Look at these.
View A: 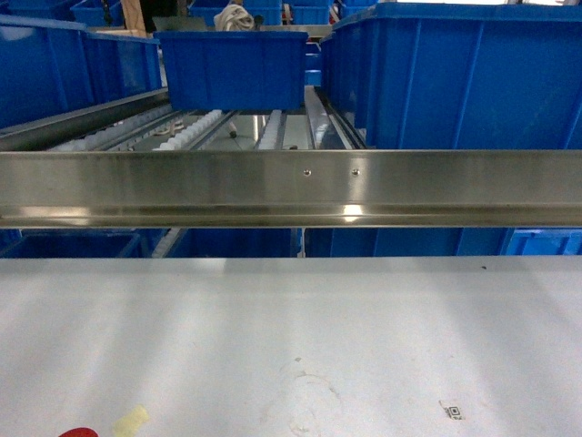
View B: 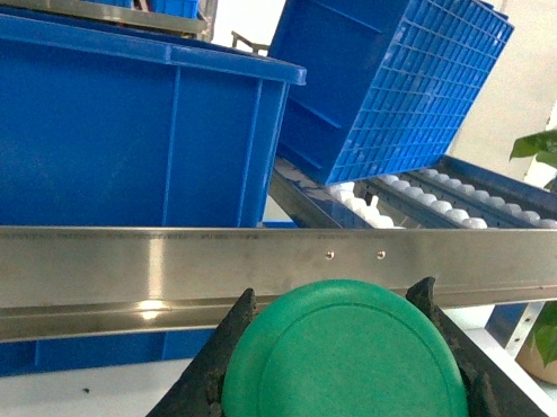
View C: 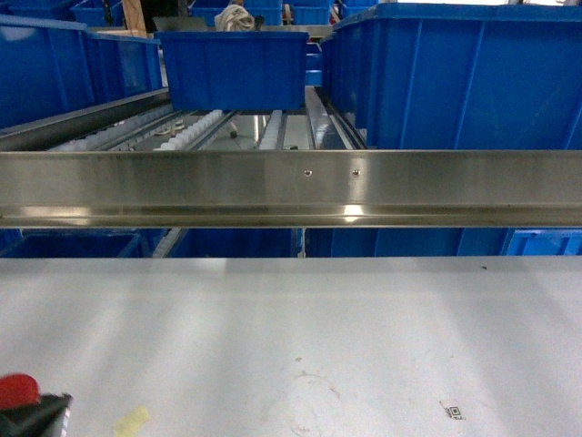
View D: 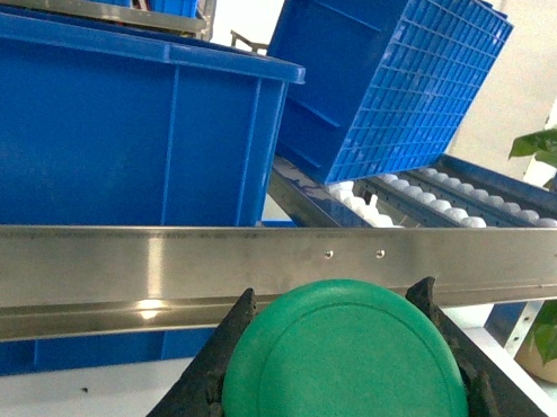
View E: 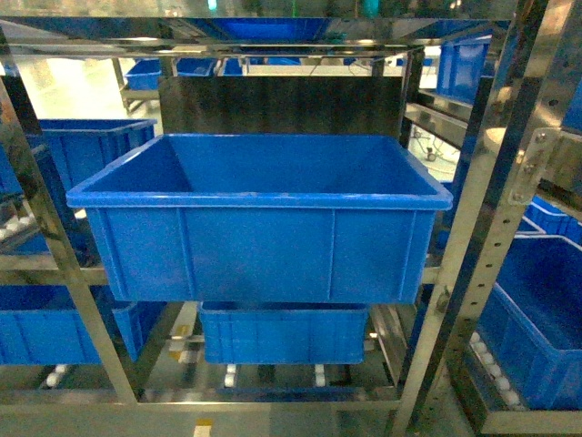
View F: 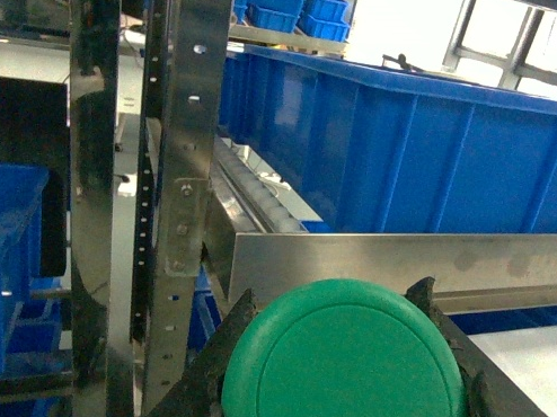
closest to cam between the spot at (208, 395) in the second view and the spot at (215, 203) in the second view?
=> The spot at (208, 395) in the second view
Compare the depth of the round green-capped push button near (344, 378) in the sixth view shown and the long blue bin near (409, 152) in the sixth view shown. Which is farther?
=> The long blue bin
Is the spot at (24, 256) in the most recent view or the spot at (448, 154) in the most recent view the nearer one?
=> The spot at (448, 154) in the most recent view
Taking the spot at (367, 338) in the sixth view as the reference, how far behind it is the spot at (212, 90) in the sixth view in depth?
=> 35.5 centimetres
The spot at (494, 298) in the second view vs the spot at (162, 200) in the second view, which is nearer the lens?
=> The spot at (162, 200) in the second view
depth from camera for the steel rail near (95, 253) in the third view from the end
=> 34.8 centimetres
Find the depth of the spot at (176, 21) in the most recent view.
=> 38.9 centimetres
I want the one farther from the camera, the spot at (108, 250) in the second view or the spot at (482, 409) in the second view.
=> The spot at (108, 250) in the second view
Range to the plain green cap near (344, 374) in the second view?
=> 6.8 centimetres
